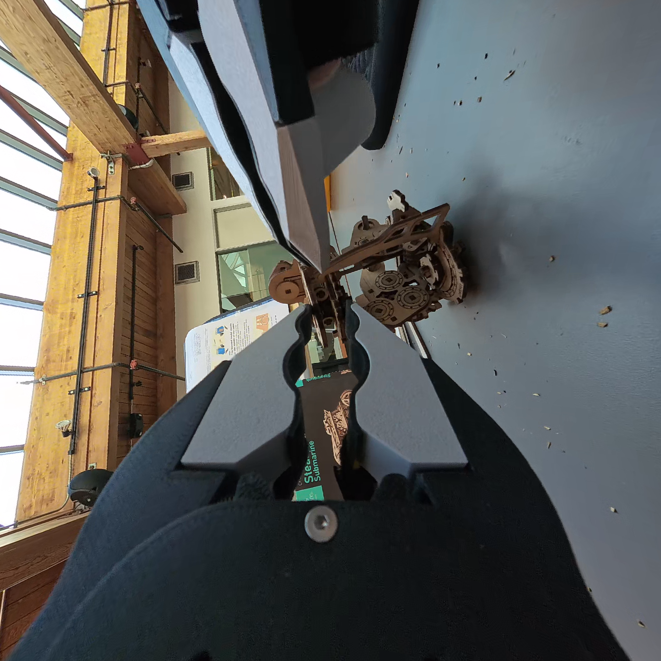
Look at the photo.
Question: Point x=221, y=122 — depth?
(A) 0.073 metres
(B) 0.114 metres
Answer: (B)

Question: How far apart, point to point, are point x=48, y=162 and point x=427, y=236?
(A) 6.197 metres
(B) 10.945 metres
Answer: (A)

Question: Camera-wise, point x=644, y=176 or point x=427, y=236, which is closer?
(A) point x=427, y=236
(B) point x=644, y=176
Answer: (B)

Question: Quick one: depth of point x=54, y=562?
(A) 1.867 metres
(B) 0.979 metres
Answer: (A)

